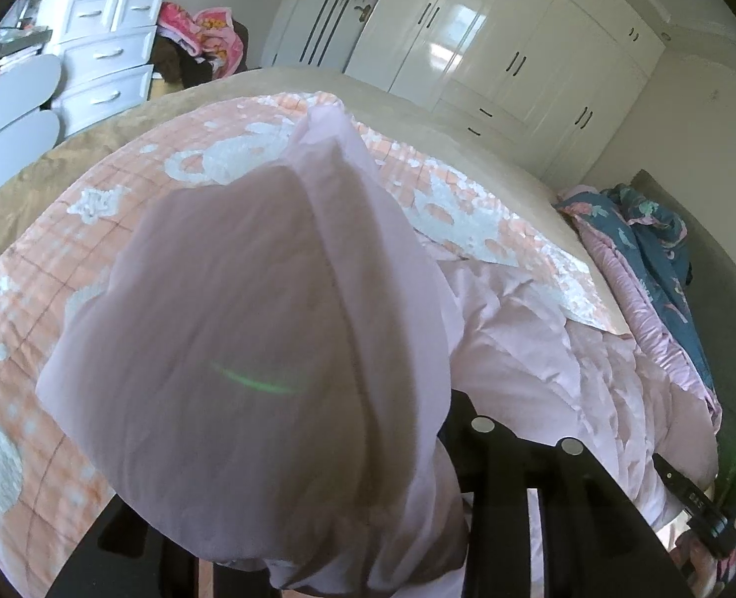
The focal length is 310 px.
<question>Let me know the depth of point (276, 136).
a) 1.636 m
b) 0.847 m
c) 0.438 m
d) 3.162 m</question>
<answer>c) 0.438 m</answer>
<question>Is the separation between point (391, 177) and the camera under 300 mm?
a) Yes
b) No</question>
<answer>b) No</answer>
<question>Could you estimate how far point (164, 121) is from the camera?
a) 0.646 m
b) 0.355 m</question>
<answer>b) 0.355 m</answer>
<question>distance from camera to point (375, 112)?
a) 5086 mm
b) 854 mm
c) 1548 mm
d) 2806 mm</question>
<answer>b) 854 mm</answer>
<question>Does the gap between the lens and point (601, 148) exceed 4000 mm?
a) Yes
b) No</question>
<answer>b) No</answer>
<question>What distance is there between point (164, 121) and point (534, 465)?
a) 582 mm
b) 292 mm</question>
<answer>a) 582 mm</answer>
